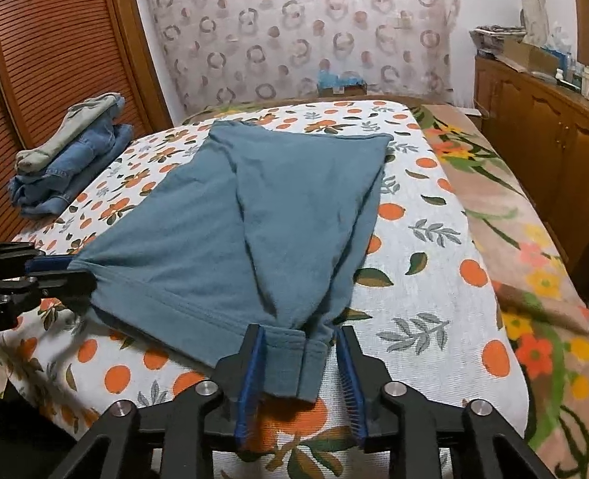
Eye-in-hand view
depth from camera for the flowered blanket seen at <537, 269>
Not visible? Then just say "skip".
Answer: about 42.8 centimetres
